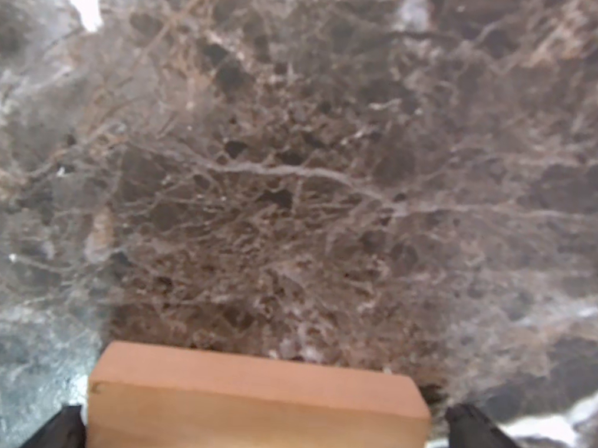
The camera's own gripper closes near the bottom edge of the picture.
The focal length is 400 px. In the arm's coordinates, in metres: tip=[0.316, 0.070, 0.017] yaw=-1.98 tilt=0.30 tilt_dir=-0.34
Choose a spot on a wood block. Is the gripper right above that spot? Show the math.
Wood block: pixel (197, 419)
Going straight down, the gripper lands at: (268, 430)
Error right in the image: about -0.015 m
Error up in the image: about 0.010 m
Image right, in the arm's axes = (cos(yaw), sin(yaw)) = (cos(-1.98), sin(-1.98)) = (-0.398, -0.917)
Image up, in the arm's axes = (-sin(yaw), cos(yaw)) = (0.917, -0.398)
Move = error right * image right + error up * image up = -0.015 * (-0.398, -0.917) + 0.010 * (0.917, -0.398) = (0.015, 0.010) m
Goal = tip + move = (0.316, 0.070) + (0.015, 0.010) = (0.331, 0.080) m
Distance to move = sqrt(0.015^2 + 0.010^2) = 0.018 m
Lined up (within 0.02 m)? 0.018 < 0.02, so yes
